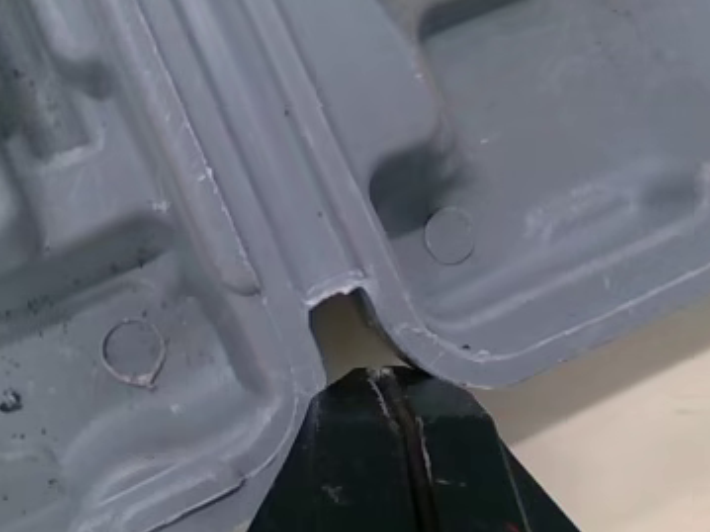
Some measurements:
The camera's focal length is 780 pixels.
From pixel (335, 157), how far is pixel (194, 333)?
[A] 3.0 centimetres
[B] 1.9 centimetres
[A] 3.0 centimetres
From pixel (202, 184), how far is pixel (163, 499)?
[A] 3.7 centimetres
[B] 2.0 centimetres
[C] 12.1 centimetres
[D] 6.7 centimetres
[A] 3.7 centimetres
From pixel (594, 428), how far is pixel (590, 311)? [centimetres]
2.0 centimetres
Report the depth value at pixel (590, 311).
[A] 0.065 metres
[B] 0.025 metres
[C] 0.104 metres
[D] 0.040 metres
[C] 0.104 metres
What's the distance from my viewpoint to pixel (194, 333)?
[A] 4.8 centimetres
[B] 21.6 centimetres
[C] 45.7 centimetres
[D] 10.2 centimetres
[D] 10.2 centimetres
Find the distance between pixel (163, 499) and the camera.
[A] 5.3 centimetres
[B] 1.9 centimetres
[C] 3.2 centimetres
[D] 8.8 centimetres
[D] 8.8 centimetres
